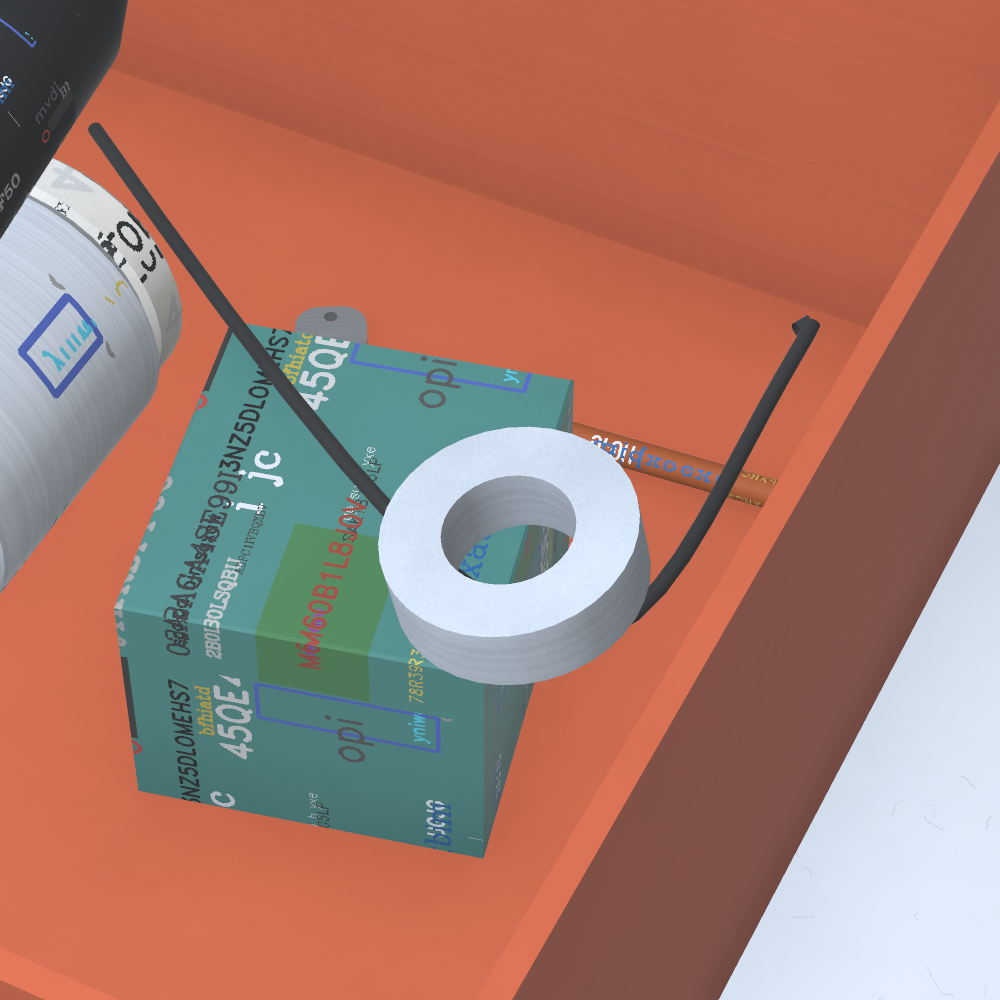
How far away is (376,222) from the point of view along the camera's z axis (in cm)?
98.7

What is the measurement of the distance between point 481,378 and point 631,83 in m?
0.137

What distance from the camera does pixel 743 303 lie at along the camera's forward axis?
965 mm

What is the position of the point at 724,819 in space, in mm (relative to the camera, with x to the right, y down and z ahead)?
(51, 73, 734)

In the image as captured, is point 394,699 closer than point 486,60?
Yes

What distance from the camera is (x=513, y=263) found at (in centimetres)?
97.6

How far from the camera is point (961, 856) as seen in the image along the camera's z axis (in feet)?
2.741

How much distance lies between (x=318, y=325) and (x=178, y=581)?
0.585 feet

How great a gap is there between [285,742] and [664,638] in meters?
0.122

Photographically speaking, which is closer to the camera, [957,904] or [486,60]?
[957,904]

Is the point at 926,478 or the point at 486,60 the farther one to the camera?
the point at 486,60

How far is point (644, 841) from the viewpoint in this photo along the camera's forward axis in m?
0.665

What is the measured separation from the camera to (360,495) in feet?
2.659

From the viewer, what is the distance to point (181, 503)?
808 millimetres

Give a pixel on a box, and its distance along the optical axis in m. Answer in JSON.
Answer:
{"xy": [305, 607], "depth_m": 0.786}

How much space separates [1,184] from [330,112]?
258 mm

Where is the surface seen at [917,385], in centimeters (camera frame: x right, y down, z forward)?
(10.0, -2.7, 77.0)

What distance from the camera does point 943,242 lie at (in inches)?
29.25
